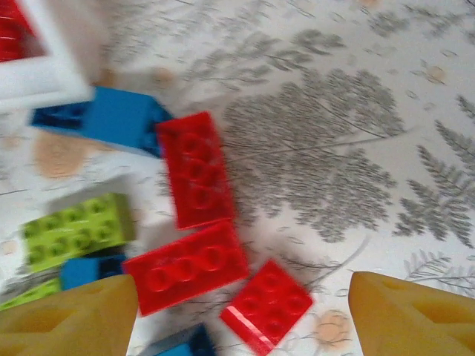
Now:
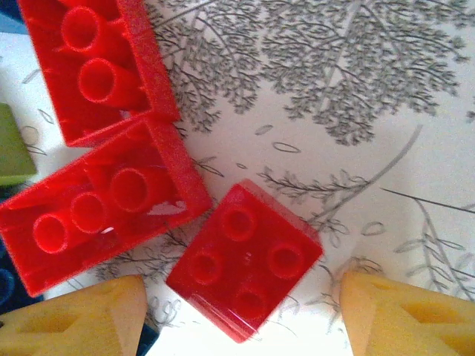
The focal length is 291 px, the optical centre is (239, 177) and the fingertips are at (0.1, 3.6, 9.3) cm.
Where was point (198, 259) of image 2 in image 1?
[246, 301]
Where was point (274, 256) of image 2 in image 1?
[288, 302]
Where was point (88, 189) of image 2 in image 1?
[186, 255]
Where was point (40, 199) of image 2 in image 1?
[156, 258]
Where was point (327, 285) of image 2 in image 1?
[315, 326]
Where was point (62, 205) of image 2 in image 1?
[169, 263]
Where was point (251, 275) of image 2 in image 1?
[275, 312]
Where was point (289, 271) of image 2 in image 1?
[295, 311]
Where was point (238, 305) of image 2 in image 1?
[267, 329]
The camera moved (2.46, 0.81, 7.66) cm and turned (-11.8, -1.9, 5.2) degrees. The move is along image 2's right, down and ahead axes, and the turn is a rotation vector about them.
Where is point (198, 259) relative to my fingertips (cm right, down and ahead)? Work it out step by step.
Same point in image 1: (246, 301)
Lens distortion: small
Without the rotation = (246, 301) rotated by (11.8, 1.9, -5.2) degrees = (263, 234)
Shift in x = 263 - 198 = 65 px
Pixels from centre = 263 - 239 = 24 px
Depth = (focal length · move right - pixels from centre · move ahead) / shift = (291 · 2.46 - 24 · 7.66) / 65 = (715.86 - 183.84) / 65 = 532.02 / 65 = 8.2 cm
Right of the camera = (x - centre x) · depth / focal length = (198 - 239) · 8.2 / 291 = -1.2 cm
Down from the camera = (y - centre y) · depth / focal length = (259 - 177) · 8.2 / 291 = 2.3 cm
Offset = (right, down, depth) - fingertips = (-1.2, 2.3, 8.2) - (0.1, 3.6, 9.3) = (-1.3, -1.3, -1.1) cm
Between the fingers? maybe
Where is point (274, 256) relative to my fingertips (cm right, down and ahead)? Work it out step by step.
Same point in image 1: (288, 302)
Lens distortion: small
Without the rotation = (288, 302) rotated by (11.8, 1.9, -5.2) degrees = (303, 232)
Shift in x = 303 - 274 = 29 px
Pixels from centre = 303 - 239 = 64 px
Depth = (focal length · move right - pixels from centre · move ahead) / shift = (291 · 2.46 - 64 · 7.66) / 29 = (715.86 - 490.24) / 29 = 225.62 / 29 = 7.8 cm
Right of the camera = (x - centre x) · depth / focal length = (274 - 239) · 7.8 / 291 = 0.9 cm
Down from the camera = (y - centre y) · depth / focal length = (256 - 177) · 7.8 / 291 = 2.1 cm
Offset = (right, down, depth) - fingertips = (0.9, 2.1, 7.8) - (0.1, 3.6, 9.3) = (0.8, -1.5, -1.5) cm
Between the fingers? no
